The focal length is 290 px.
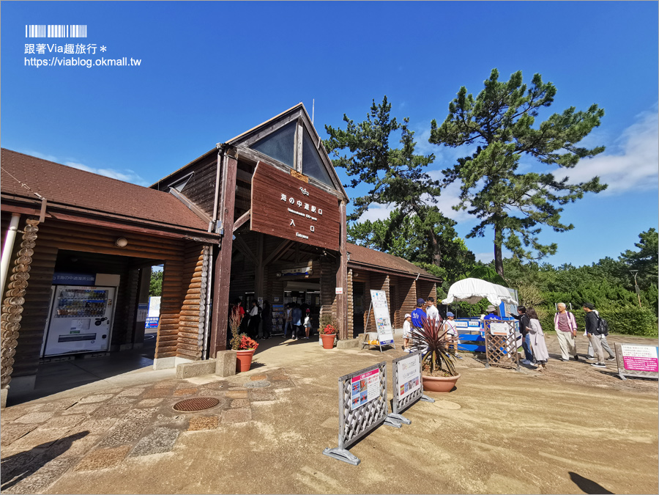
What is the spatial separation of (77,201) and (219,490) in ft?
20.5

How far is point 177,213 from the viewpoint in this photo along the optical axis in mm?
8125

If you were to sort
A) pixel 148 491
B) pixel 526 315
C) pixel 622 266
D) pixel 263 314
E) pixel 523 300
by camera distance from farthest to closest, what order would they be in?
1. pixel 622 266
2. pixel 523 300
3. pixel 263 314
4. pixel 526 315
5. pixel 148 491

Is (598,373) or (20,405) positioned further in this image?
(598,373)

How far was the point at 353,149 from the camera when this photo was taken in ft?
80.6

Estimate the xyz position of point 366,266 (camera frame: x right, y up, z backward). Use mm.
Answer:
(1808, -931, -14039)

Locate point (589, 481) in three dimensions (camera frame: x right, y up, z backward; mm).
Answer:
(2694, -2424, -2980)

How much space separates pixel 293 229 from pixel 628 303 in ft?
104

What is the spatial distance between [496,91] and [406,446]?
25555 mm

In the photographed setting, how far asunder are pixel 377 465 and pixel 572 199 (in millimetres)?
24812

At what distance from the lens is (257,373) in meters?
7.30

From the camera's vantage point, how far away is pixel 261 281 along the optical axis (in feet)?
47.8

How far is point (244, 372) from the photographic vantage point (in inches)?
292

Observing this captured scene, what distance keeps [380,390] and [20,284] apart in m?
6.50

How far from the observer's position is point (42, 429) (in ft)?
13.1

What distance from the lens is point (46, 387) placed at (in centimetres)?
596

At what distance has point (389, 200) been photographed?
24234 mm

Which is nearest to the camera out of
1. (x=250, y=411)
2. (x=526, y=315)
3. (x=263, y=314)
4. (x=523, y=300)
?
(x=250, y=411)

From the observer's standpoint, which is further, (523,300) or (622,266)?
(622,266)

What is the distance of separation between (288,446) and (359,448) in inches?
35.6

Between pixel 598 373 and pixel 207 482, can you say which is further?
pixel 598 373

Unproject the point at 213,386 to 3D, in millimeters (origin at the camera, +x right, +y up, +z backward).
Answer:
(-2508, -2991, -6207)

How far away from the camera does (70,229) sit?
6.38m
